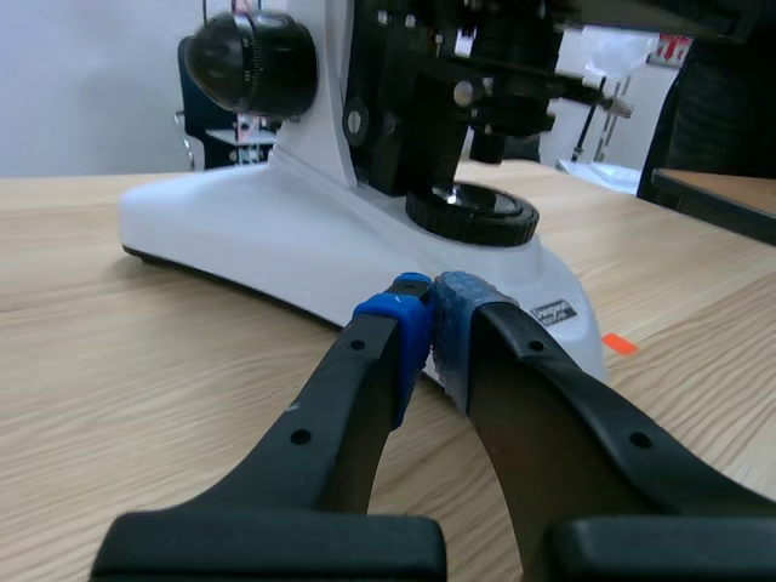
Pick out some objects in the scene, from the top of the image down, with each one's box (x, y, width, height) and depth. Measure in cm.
1. white microscope: [120, 0, 627, 381], 23.1 cm
2. black chair: [175, 36, 61, 134], 114.6 cm
3. orange sticker: [601, 333, 38, 22], 30.5 cm

